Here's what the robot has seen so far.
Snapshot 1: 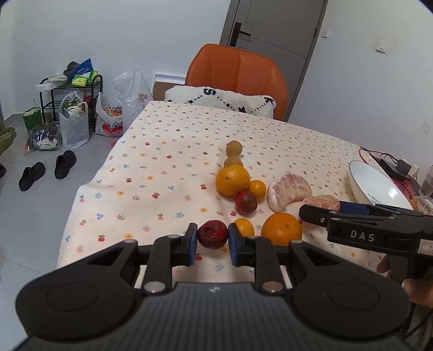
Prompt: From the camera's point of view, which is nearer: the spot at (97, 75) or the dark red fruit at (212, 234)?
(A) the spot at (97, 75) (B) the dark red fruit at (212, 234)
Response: B

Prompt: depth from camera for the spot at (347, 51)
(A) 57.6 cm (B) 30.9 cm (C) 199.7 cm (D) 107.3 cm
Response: D

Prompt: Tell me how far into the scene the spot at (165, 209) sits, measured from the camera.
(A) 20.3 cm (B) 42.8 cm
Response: A

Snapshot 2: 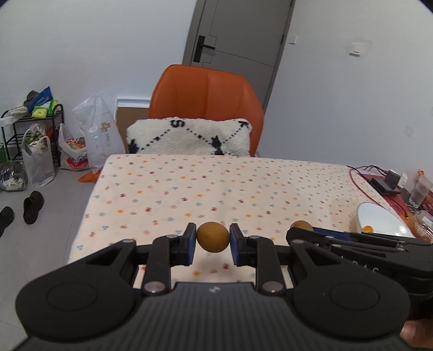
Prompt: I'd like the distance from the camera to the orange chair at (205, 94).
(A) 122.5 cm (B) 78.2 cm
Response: B

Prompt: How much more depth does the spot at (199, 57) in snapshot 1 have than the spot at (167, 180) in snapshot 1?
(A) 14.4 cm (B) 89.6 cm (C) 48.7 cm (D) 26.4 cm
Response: C

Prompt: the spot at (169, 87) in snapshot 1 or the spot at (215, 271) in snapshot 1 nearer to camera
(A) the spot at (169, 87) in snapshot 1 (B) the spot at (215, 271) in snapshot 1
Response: B

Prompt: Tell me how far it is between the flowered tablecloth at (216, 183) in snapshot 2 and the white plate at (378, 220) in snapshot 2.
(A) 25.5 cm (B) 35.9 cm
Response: B

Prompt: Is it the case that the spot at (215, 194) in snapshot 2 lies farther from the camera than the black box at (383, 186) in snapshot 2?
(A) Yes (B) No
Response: B

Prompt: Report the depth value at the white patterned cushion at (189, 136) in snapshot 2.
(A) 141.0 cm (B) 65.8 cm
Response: B

